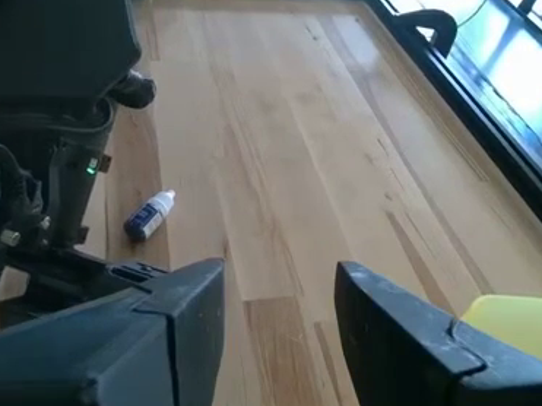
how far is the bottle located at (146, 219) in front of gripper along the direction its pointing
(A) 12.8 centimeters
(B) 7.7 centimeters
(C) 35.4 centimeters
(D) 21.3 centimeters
(D)
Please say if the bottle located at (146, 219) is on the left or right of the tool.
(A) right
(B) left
(B)
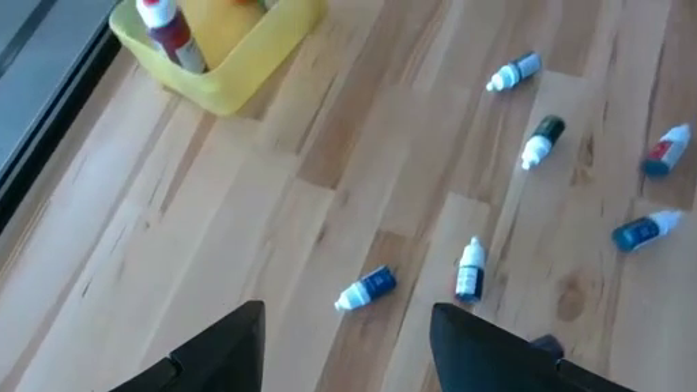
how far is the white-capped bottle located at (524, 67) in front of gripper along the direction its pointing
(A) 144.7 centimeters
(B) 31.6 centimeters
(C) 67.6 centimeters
(B)
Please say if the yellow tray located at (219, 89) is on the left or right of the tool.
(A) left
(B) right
(A)
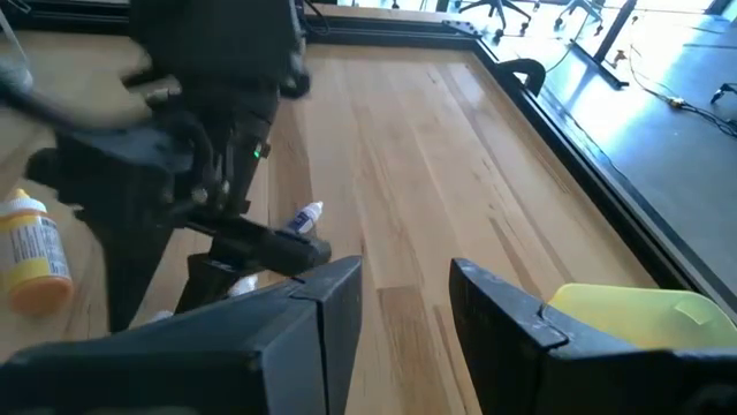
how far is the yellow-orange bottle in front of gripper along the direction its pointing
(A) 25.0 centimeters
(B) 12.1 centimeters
(B)
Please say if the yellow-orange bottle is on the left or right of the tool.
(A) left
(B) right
(A)
